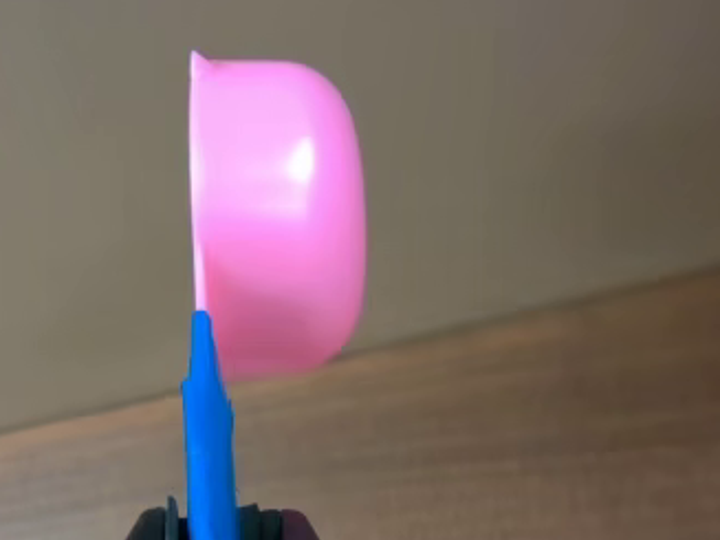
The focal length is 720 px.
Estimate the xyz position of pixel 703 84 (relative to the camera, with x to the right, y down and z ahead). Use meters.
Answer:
(0.194, -0.106, 0.454)

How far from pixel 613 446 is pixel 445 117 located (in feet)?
0.766

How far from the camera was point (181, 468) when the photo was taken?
1.771 feet

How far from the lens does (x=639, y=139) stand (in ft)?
1.562

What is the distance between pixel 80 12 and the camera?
361mm

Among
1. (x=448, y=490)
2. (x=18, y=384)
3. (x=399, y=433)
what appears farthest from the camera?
(x=18, y=384)

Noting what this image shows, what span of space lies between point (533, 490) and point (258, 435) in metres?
0.200

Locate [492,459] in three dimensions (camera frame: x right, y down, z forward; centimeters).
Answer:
(8.5, 12.6, 49.5)

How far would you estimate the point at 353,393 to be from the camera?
0.554 meters

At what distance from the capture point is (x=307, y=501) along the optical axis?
500mm

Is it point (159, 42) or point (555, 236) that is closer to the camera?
point (159, 42)

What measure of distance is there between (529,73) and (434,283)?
0.169 m

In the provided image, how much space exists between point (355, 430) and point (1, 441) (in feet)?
1.074

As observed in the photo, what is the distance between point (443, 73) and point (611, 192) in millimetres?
153

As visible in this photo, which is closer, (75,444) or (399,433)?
(399,433)

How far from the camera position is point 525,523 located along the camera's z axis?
462 millimetres

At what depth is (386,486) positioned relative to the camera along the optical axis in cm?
49.6

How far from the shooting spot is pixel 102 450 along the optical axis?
0.567m

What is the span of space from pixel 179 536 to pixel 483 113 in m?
0.396

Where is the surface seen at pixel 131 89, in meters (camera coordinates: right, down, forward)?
(-0.132, -0.105, 0.398)

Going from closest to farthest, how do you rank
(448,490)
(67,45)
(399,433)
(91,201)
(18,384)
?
(67,45) < (91,201) < (448,490) < (399,433) < (18,384)

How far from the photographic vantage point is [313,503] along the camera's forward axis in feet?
1.633

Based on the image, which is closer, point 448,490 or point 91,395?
point 448,490
